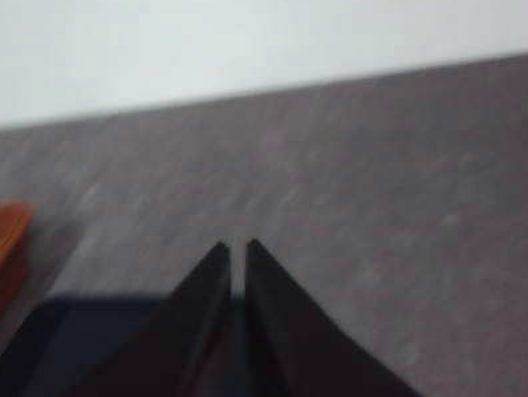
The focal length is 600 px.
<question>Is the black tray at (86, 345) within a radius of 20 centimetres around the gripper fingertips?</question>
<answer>nope</answer>
